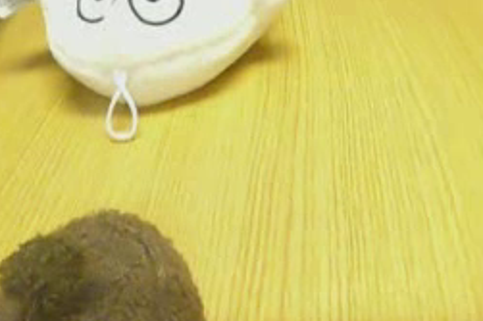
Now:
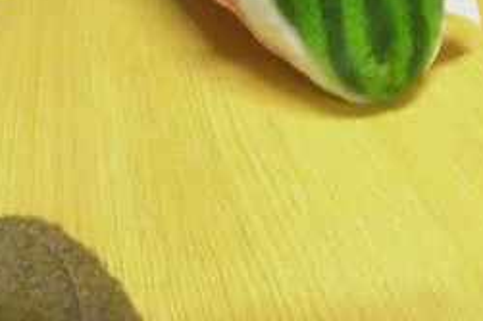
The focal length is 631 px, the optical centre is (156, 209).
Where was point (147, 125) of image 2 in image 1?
out of view
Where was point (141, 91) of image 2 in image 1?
out of view
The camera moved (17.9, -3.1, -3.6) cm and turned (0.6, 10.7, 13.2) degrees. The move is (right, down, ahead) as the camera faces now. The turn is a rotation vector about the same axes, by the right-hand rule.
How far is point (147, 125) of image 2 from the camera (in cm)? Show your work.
In image 1: out of view, so can't triangulate
Depth by eye ≈ 32.5 cm
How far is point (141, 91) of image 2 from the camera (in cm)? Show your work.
In image 1: out of view, so can't triangulate
Depth by eye ≈ 35.2 cm
